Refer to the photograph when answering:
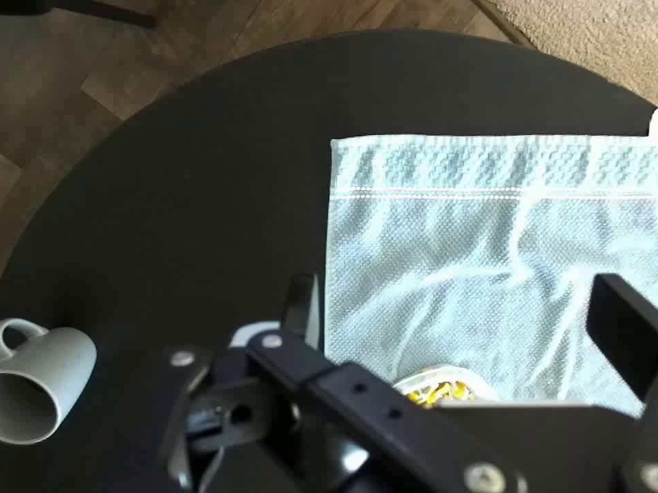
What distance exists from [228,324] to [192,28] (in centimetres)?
98.6

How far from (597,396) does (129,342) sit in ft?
1.888

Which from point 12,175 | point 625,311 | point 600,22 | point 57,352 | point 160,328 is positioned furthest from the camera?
point 12,175

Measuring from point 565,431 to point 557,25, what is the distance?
1.446 metres

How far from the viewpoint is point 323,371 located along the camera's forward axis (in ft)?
0.325

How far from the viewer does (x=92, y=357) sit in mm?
614

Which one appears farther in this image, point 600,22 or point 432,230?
point 600,22

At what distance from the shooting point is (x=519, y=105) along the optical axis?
49.8 centimetres

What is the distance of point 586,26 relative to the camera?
1272mm

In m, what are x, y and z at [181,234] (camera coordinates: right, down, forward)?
(-0.161, -0.013, 0.566)

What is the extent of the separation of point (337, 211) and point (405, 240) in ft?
0.269

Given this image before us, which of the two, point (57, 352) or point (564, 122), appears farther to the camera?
point (57, 352)

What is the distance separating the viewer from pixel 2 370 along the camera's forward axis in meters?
0.506

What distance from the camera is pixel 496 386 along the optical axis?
1.999ft

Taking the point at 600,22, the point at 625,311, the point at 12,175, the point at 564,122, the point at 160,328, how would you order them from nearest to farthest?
the point at 625,311
the point at 564,122
the point at 160,328
the point at 600,22
the point at 12,175

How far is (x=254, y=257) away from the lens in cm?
57.0

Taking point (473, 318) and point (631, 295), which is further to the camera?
point (473, 318)

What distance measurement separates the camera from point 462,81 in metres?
0.494

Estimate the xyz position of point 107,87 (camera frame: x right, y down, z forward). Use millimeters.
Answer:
(-580, -421, 1373)

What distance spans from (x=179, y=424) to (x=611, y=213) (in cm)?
56.0

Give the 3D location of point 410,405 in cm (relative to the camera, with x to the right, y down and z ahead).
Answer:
(1.4, 2.8, 8.7)

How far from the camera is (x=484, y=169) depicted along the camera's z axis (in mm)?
522

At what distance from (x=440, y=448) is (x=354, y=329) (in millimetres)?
523
